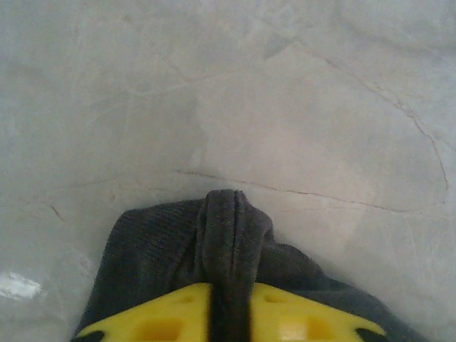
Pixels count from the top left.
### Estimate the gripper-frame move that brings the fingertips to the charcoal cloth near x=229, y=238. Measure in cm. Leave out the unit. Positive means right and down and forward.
[0.0, -2.1, 0.3]

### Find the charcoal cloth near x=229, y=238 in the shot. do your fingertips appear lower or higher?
lower

